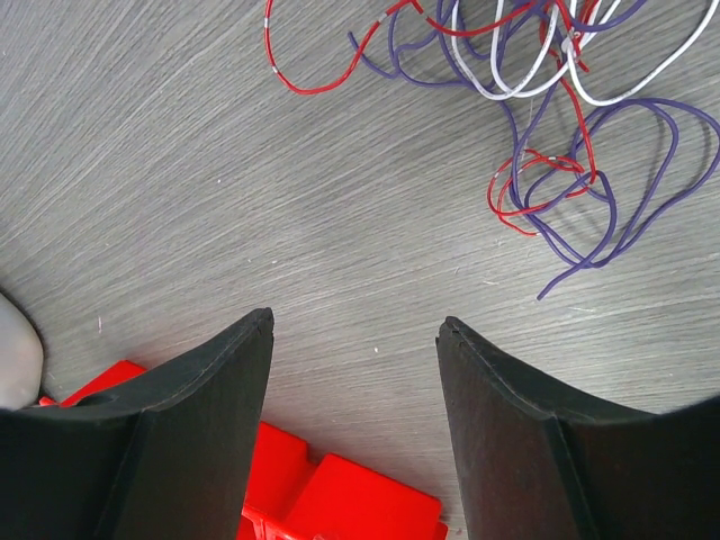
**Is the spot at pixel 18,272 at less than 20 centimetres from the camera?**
no

